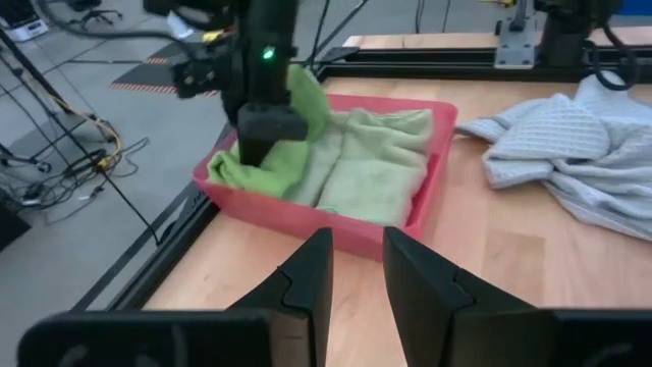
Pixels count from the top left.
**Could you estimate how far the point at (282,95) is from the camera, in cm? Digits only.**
31.5

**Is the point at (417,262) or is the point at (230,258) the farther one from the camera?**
point at (230,258)

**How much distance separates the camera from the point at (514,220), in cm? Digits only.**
31.8

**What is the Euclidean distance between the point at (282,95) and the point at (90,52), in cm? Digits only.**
505.8

